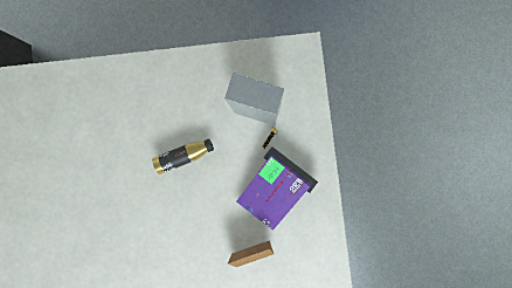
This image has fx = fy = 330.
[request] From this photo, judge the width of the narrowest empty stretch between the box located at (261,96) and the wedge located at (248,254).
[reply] About 273 millimeters.
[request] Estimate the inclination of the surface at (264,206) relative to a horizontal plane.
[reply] About 23 degrees.
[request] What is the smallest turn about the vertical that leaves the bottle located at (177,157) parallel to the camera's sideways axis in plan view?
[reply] About 22 degrees.
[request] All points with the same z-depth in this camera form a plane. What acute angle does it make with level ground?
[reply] About 4 degrees.
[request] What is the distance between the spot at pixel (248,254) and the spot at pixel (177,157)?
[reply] About 269 millimeters.
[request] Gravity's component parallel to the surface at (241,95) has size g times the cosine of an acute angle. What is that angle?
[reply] About 89 degrees.
